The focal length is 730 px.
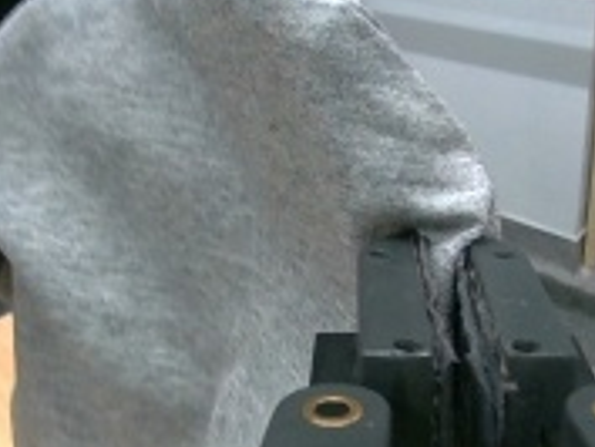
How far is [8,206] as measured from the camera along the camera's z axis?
7.69 inches

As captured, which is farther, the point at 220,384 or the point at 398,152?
the point at 220,384

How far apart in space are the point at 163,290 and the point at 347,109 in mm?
81

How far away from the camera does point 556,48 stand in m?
1.304

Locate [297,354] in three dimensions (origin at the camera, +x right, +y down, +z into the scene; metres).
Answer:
(0.000, 0.027, 0.148)

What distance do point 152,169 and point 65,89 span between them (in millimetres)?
31

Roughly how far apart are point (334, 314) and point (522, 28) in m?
1.327

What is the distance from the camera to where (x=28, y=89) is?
0.188 meters

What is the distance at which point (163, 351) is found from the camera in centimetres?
18.0

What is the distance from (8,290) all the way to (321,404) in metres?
0.161

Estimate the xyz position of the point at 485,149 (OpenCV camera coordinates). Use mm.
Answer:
(402, -157, 1527)

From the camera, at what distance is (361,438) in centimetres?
6.5

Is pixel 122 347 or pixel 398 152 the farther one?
pixel 122 347

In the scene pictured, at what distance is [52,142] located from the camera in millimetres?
189

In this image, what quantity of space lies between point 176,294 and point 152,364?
0.064ft

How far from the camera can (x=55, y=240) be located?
19.2cm

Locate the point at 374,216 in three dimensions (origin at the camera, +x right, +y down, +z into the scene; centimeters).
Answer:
(1.2, -0.1, 11.4)

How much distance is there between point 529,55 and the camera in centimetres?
134.8

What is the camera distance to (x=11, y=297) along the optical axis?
0.696 ft

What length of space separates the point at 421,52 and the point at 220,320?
1.434 m
